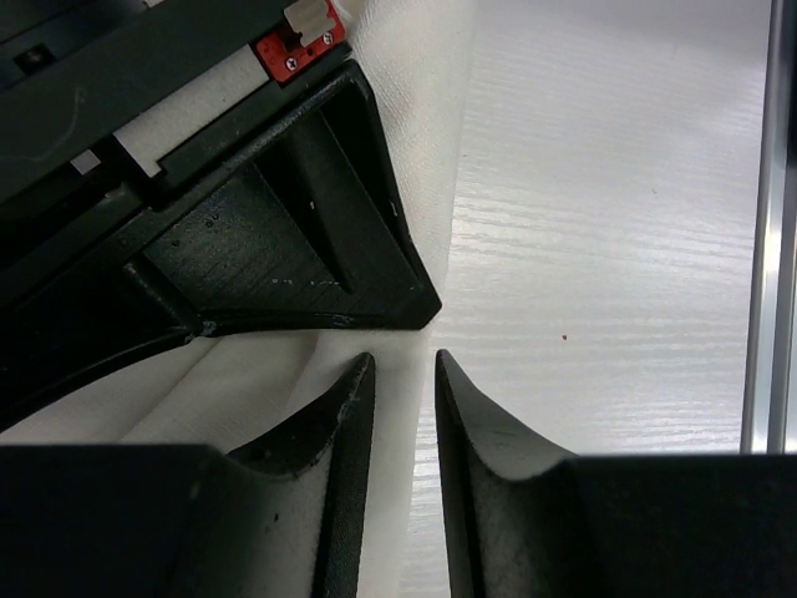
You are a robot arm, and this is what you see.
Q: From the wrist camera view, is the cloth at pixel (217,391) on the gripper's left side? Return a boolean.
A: true
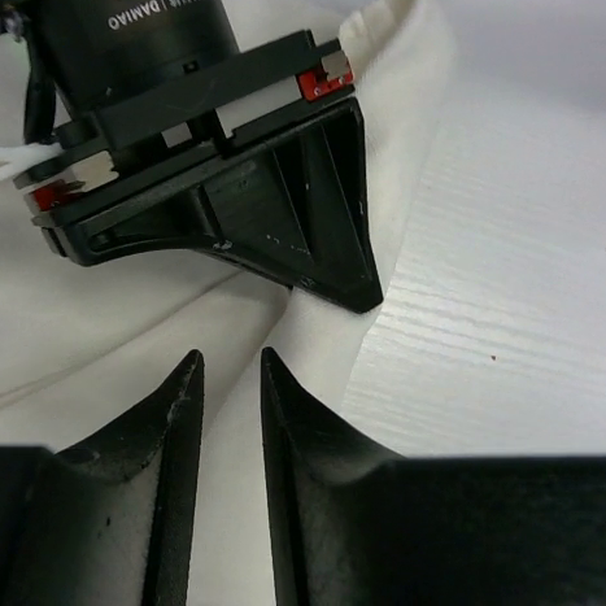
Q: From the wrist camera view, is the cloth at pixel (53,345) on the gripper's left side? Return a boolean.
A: true
